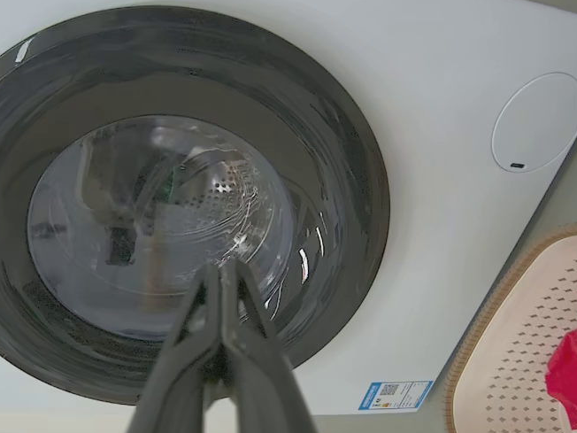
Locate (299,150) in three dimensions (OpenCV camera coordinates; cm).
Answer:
(0.9, -6.9, 48.0)

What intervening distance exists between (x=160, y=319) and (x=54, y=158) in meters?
0.275

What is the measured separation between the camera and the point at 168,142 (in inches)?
19.12

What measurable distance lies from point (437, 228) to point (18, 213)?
50.9cm

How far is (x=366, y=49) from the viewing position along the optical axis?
1.518 feet

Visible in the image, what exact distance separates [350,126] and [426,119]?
102 millimetres

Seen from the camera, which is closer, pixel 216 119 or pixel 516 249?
pixel 216 119

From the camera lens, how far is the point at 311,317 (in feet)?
1.873

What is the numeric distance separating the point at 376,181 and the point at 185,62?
0.243 meters

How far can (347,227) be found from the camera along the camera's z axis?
1.719ft

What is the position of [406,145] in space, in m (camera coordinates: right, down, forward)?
(0.130, -0.079, 0.529)

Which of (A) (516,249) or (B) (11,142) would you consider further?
(A) (516,249)

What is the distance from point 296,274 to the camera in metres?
0.558

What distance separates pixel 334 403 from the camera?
0.723m

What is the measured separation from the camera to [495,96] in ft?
1.757

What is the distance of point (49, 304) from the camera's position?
1.674 ft

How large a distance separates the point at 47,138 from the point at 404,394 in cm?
66.9

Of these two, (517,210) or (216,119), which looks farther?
(517,210)

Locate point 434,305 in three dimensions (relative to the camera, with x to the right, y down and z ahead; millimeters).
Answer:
(204, 129, 663)

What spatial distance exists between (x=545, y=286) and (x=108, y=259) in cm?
49.4

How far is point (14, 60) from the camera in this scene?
1.189 ft
